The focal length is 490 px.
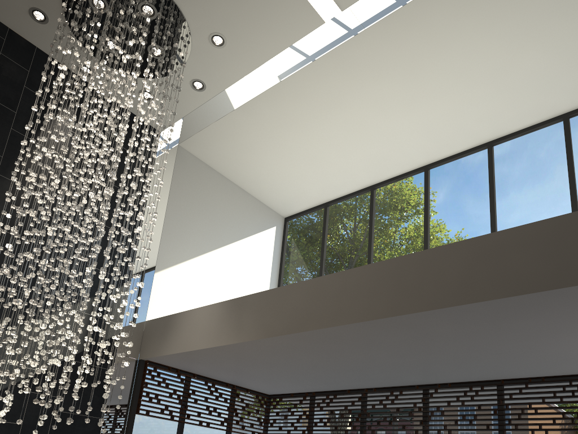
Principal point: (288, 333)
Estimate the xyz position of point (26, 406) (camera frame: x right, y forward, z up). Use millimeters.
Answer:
(-2644, 4898, -723)

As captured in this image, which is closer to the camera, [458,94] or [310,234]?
[458,94]

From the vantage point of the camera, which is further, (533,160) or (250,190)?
(250,190)

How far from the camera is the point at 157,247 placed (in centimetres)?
636

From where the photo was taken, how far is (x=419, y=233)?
660 centimetres

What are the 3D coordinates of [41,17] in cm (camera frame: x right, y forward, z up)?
(-262, 514, 334)

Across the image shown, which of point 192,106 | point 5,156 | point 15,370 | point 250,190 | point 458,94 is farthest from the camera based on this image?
point 250,190

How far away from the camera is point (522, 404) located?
5065 millimetres

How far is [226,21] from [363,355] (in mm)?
3659

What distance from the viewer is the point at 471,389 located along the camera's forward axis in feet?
18.0

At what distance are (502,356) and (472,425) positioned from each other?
1210mm

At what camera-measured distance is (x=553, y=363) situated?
4.51 meters

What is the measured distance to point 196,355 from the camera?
548 centimetres

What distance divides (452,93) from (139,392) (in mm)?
5039

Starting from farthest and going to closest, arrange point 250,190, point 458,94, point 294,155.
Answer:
point 250,190
point 294,155
point 458,94

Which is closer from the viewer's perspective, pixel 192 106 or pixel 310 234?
pixel 192 106

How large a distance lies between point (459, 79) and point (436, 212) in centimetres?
164

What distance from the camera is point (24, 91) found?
5297mm

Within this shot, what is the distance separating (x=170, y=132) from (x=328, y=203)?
2659 millimetres

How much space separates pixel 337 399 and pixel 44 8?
219 inches

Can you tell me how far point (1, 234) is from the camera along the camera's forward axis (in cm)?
493

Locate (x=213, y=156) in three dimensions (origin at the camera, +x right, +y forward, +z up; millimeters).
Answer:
(-1099, 7047, 2572)

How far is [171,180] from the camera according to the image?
6.69 meters
